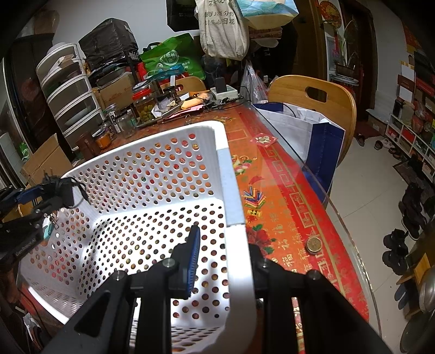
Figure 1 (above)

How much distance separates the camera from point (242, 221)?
About 8.3 cm.
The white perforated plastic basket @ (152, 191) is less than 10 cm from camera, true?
No.
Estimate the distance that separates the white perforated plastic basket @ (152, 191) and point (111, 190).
About 7.7 cm.
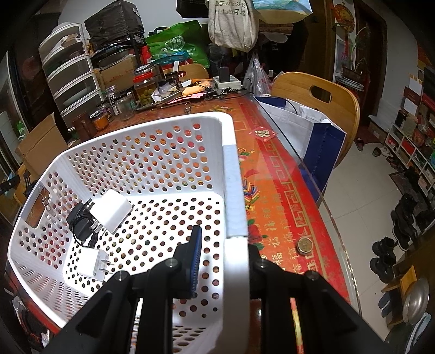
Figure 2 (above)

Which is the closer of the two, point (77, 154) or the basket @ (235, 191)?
The basket @ (235, 191).
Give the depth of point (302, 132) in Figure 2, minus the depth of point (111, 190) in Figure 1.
19.1 cm.
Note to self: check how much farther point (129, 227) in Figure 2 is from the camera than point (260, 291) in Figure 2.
About 15.1 cm.
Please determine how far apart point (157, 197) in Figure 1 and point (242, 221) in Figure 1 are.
About 19.6 cm.
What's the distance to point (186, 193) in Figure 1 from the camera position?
About 24.6 cm.
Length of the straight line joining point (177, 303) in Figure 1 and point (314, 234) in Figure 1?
About 19.1 cm.
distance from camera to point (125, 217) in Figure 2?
About 23.0 cm.
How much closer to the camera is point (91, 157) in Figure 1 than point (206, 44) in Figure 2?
28.9 cm.
